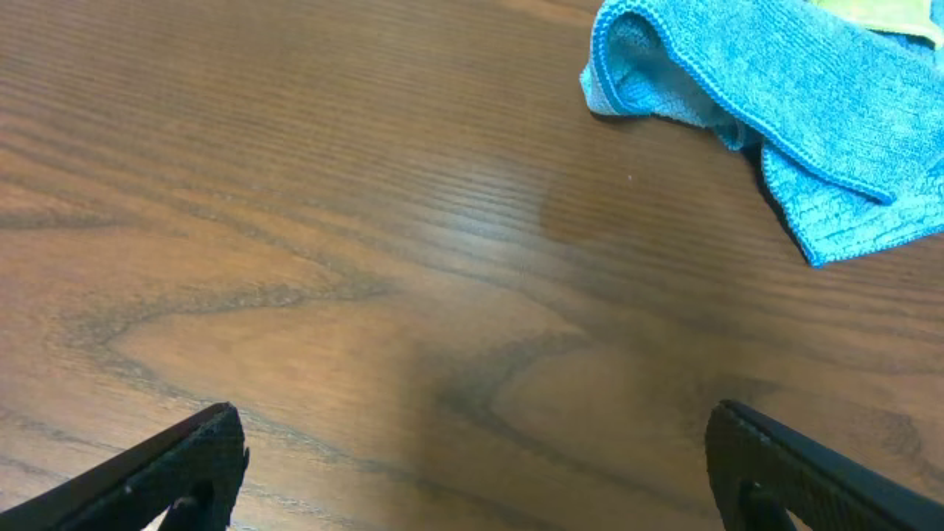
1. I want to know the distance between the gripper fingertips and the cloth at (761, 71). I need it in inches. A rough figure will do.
8 inches
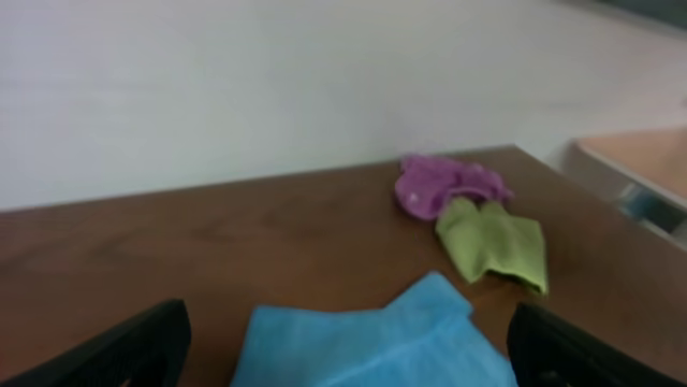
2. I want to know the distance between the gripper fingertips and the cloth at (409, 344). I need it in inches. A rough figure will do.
13 inches
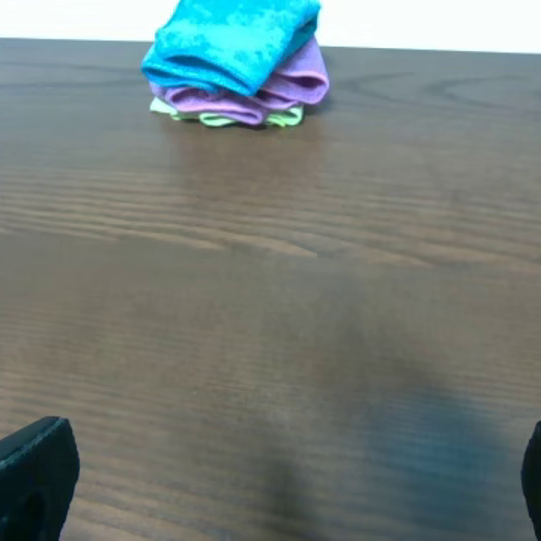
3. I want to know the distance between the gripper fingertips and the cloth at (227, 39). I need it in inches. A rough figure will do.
15 inches
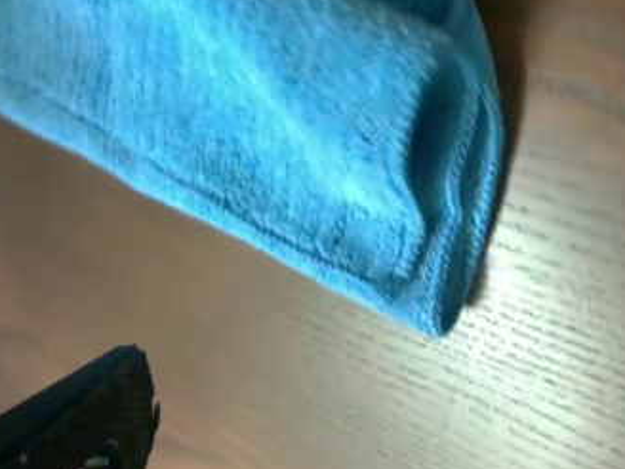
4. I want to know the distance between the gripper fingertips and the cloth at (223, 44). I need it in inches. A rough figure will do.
5 inches
